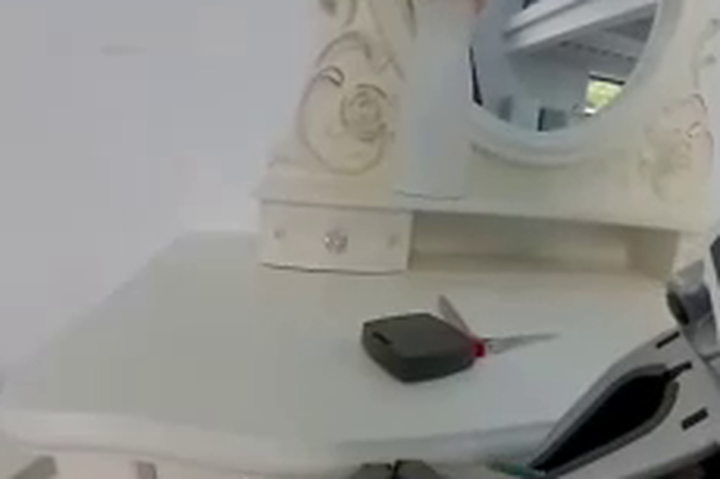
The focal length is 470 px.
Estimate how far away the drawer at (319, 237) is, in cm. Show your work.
Actual size ≈ 16.8 cm
Endpoints: (262, 234), (409, 243)
Size in pixels = √((409 − 262)² + (243 − 234)²) = 147 px
Depth = focal length × actual size ÷ size in pixels = 470 × 16.8 ÷ 147 = 53.7 cm
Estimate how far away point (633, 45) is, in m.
0.668
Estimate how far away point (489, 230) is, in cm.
67.6
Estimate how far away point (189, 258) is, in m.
0.528
